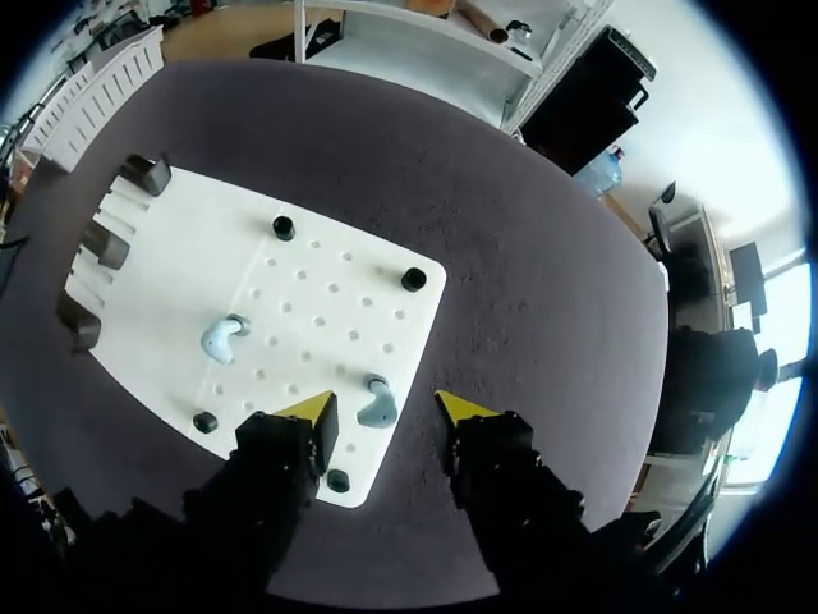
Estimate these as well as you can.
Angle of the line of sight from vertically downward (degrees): 18
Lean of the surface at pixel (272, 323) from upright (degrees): 90
